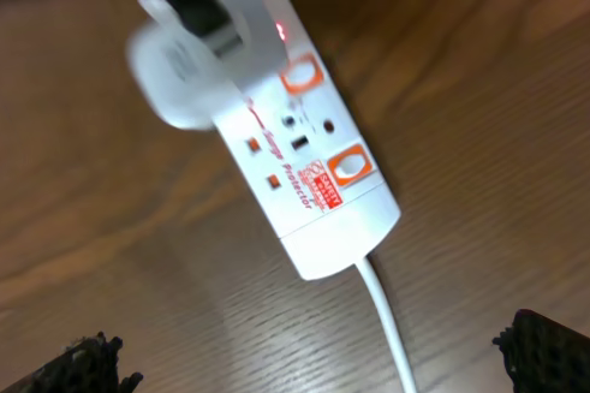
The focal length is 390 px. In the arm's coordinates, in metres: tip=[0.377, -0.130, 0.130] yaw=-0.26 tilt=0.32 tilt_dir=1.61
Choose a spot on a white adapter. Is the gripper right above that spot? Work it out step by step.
White adapter: at (232, 76)
Spot straight below the gripper: (319, 252)
Error right in the image ~ -0.037 m
Error up in the image ~ 0.085 m
Image right, in the arm's axes = (cos(yaw), sin(yaw)) = (cos(-0.26), sin(-0.26)) = (0.966, -0.257)
Image up, in the arm's axes = (-sin(yaw), cos(yaw)) = (0.257, 0.966)
Move = error right * image right + error up * image up = -0.037 * (0.966, -0.257) + 0.085 * (0.257, 0.966) = (-0.014, 0.092) m
Goal = tip + move = (0.377, -0.130) + (-0.014, 0.092) = (0.363, -0.038) m
Length of the move = sqrt((-0.014)**2 + 0.092**2) = 0.093 m
Lined up (within 0.02 m)? 0.093 >= 0.02, so no
